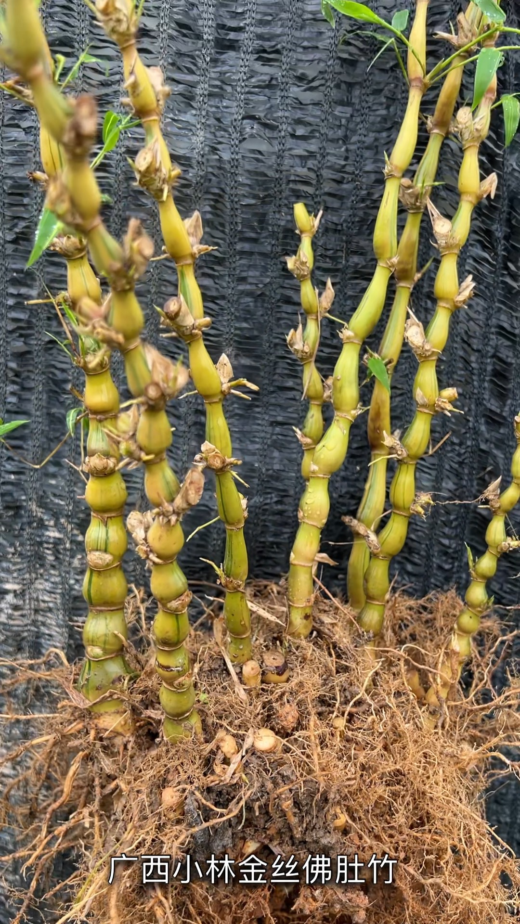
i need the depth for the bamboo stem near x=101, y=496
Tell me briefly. The bamboo stem near x=101, y=496 appears at a camera distance of 63.9 cm.
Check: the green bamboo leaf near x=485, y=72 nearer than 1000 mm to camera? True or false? true
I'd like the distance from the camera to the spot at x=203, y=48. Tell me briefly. The spot at x=203, y=48 appears at a camera distance of 73.2 cm.
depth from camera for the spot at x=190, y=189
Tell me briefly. From the viewpoint of this photo, the spot at x=190, y=189 is 74.3 cm away.
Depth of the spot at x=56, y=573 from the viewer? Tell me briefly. Relative to the camera, the spot at x=56, y=573 sits at a depth of 83.0 cm.
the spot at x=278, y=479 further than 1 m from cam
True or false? false
